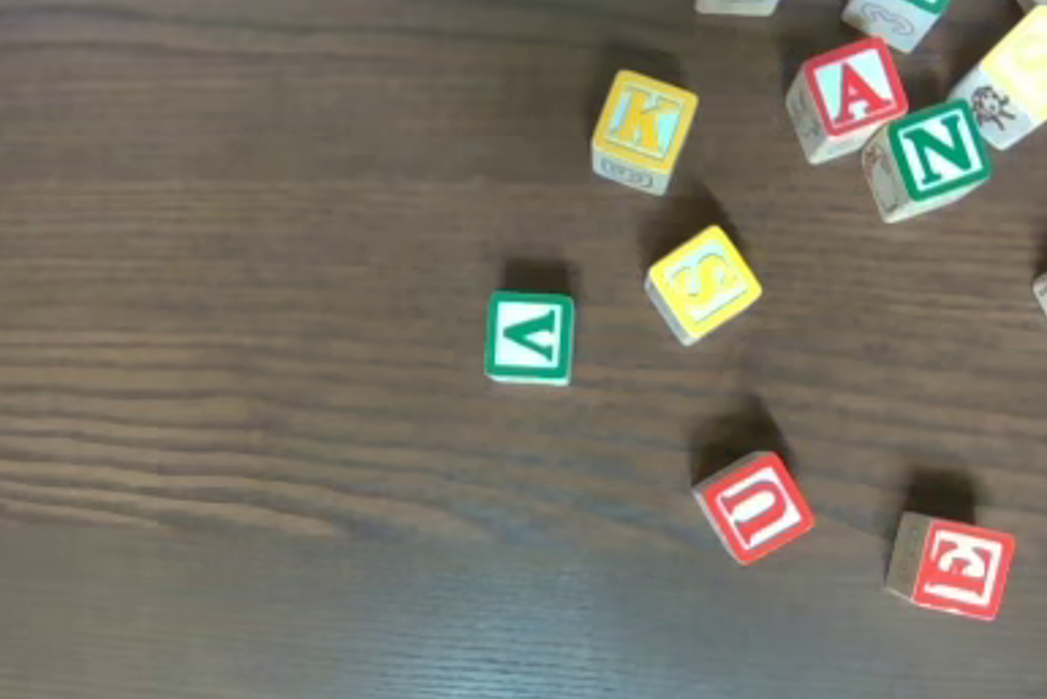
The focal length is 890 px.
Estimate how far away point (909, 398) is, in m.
0.335
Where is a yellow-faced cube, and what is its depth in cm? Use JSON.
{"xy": [702, 286], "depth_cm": 31.3}
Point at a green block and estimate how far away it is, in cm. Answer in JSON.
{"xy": [526, 316], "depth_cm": 31.7}
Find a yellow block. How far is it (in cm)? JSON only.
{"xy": [1040, 66], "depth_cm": 30.0}
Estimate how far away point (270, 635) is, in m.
0.359
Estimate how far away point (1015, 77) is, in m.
0.301
